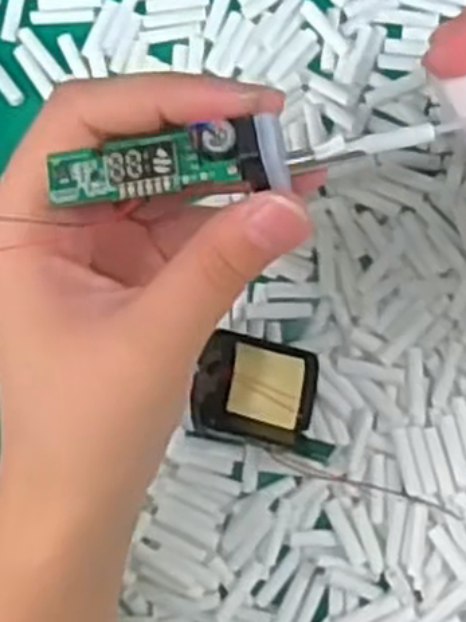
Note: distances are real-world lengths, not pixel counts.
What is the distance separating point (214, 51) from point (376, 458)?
150mm

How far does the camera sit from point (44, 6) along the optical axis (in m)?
0.34

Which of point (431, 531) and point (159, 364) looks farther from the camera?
point (431, 531)

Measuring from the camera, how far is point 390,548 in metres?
0.33

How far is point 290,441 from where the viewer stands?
0.33 meters

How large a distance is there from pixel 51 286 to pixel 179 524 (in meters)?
0.13

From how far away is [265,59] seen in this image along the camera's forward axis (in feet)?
1.09

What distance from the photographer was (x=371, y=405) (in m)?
0.33

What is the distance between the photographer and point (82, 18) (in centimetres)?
34.3

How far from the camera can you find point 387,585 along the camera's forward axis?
331 mm

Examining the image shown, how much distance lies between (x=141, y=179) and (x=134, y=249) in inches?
2.22

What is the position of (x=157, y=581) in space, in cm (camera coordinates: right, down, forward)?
(-2.4, 8.8, 33.6)

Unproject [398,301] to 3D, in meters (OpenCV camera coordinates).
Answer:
(0.055, -0.003, 0.324)

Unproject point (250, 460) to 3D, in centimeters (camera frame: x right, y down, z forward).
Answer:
(0.7, 5.0, 33.9)

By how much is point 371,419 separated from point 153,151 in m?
0.15

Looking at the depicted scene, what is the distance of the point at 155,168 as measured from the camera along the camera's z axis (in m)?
0.21

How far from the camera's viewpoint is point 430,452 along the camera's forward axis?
0.32 meters

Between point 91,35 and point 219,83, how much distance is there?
0.14 meters

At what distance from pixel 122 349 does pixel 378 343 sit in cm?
12.0
